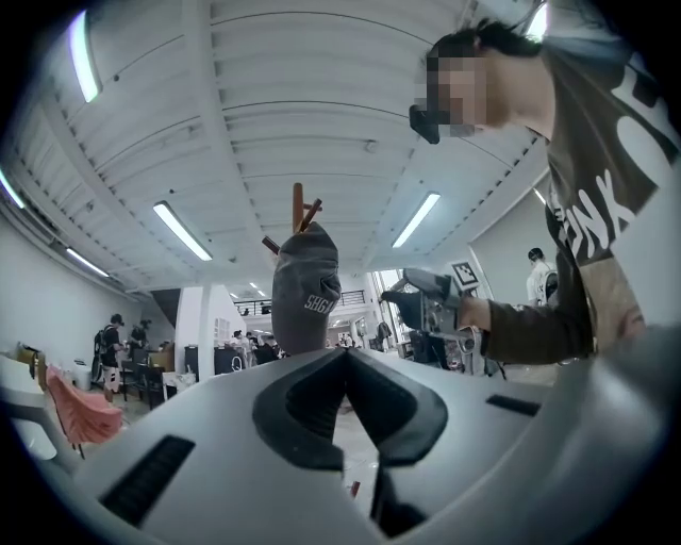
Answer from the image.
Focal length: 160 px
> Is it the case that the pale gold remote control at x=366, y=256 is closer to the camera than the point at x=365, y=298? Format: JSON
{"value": null}
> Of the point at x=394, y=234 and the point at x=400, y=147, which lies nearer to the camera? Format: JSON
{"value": "point at x=400, y=147"}
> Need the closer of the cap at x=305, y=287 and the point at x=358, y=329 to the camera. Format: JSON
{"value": "cap at x=305, y=287"}
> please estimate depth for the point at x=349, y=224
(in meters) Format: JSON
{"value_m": 2.46}
